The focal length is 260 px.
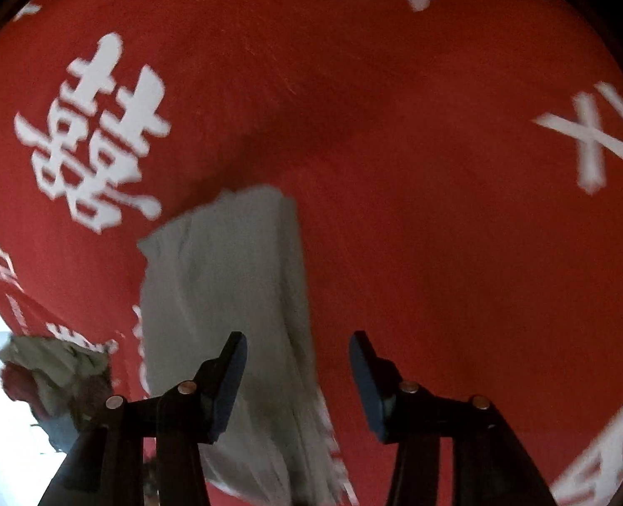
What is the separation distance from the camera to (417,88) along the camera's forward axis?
160mm

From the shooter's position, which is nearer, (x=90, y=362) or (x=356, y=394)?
(x=356, y=394)

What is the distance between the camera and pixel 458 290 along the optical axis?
137 millimetres

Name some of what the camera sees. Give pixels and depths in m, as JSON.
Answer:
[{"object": "red cloth", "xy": [428, 197], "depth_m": 0.157}]

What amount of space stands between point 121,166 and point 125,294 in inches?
12.10

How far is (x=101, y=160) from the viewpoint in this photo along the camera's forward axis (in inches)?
6.40

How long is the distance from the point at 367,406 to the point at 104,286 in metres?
0.454

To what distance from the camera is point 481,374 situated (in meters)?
0.118

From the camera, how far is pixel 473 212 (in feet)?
0.445

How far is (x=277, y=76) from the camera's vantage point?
0.164m

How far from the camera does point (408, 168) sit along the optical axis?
0.168 metres

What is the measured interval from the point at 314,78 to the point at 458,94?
0.362 feet

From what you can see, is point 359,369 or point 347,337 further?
point 347,337

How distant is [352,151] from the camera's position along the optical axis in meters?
0.200

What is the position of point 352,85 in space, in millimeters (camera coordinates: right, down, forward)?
(34, -136, 176)

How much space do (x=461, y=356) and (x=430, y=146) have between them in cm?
14.0

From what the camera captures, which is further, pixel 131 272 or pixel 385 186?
pixel 131 272

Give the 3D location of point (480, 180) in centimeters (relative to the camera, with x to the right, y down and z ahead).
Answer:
(10.6, -4.7, 13.3)
